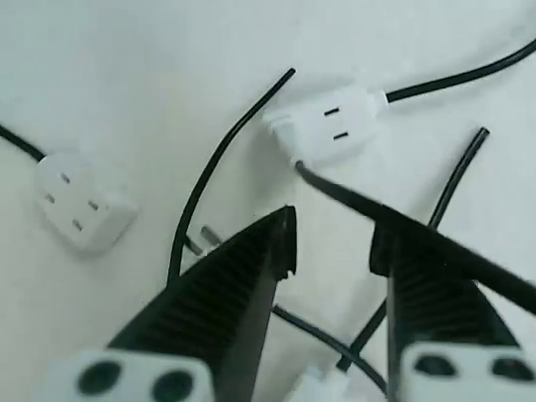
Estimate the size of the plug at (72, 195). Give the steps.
Real size ≈ 5.7 cm
Opposite edges: (39, 162), (117, 239)
Apparent size = √((117 − 39)² + (239 − 162)²) = 110 px
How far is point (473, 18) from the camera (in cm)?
22.0
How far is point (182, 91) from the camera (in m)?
0.23
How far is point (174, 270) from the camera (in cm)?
21.7
